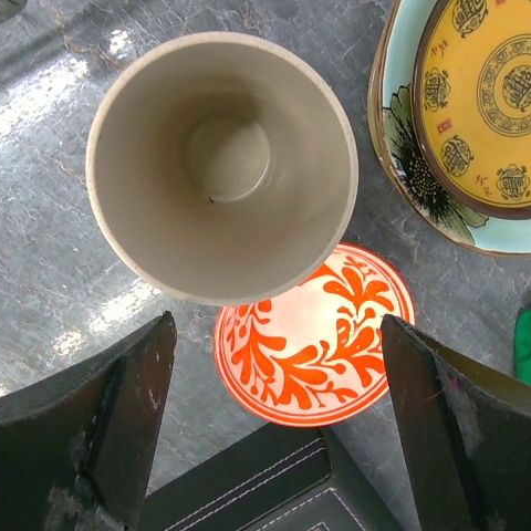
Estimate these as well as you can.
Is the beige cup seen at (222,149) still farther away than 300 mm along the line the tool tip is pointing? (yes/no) No
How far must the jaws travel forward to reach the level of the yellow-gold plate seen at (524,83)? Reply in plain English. 159 mm forward.
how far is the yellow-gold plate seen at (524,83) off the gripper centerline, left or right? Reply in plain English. 142 mm right, roughly.
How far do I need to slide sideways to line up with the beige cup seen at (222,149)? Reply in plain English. 33 mm left, roughly.
